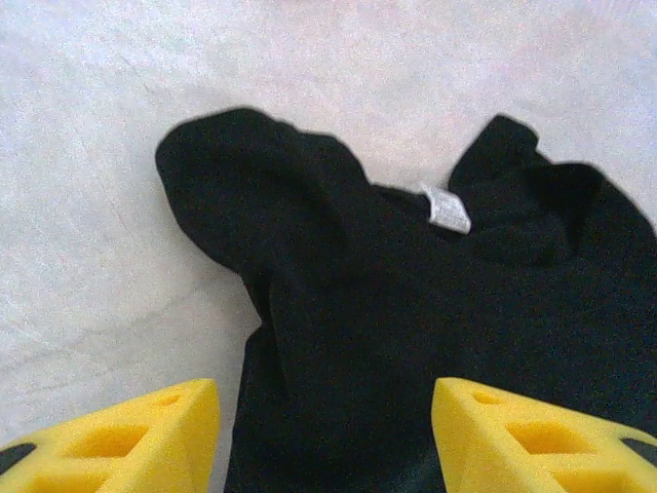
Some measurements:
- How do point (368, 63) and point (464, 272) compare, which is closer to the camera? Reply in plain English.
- Of the two, point (368, 63) and point (464, 272), the one nearest the camera is point (464, 272).
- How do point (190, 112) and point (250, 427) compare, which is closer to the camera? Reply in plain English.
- Of the two, point (190, 112) and point (250, 427), the one nearest the camera is point (250, 427).
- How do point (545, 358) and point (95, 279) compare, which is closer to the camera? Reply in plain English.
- Of the two, point (545, 358) and point (95, 279), the one nearest the camera is point (95, 279).
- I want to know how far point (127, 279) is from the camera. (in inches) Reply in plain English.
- In camera coordinates, point (127, 279) has a depth of 6.9 in.
